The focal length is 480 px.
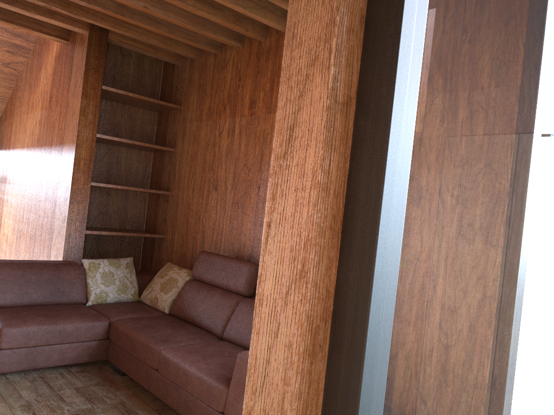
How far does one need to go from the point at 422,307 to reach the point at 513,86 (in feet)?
0.90

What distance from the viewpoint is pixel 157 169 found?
4403 mm

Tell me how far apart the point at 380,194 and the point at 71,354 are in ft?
9.20

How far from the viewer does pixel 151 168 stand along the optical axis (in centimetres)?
449

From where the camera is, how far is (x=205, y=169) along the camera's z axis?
382 centimetres

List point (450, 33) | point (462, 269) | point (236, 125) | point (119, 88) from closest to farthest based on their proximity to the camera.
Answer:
point (462, 269) → point (450, 33) → point (236, 125) → point (119, 88)

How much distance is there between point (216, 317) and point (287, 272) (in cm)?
239

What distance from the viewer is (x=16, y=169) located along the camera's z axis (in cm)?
480

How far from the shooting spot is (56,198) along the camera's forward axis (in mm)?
3836

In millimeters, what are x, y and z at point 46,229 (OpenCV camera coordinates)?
(-1959, 158, 3948)

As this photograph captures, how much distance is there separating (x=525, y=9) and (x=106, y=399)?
266 cm

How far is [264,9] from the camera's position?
3.02m

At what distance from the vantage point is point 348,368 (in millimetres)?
623

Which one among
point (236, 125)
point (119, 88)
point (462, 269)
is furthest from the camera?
point (119, 88)

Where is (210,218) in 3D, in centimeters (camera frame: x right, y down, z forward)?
(-57, 6, 371)

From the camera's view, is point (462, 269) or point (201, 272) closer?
point (462, 269)

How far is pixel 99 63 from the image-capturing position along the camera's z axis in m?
3.69

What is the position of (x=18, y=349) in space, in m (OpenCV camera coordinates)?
(-1.49, 0.78, 2.68)

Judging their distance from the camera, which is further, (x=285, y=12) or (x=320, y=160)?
(x=285, y=12)

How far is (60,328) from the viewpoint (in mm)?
2815

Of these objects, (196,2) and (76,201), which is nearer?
(196,2)

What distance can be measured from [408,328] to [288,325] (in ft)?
0.50

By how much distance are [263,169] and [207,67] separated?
1.20 m
